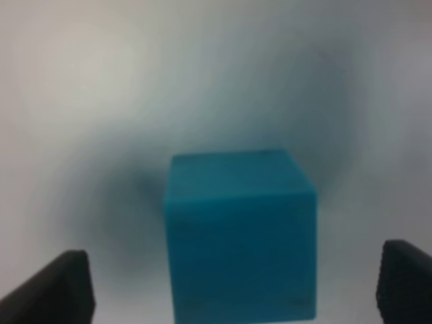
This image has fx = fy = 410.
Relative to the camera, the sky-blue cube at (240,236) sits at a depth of 10.5 cm.
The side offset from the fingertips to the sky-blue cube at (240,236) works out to 0.2 cm to the right.
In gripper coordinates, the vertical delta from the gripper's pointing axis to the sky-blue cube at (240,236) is 1.7 cm up.
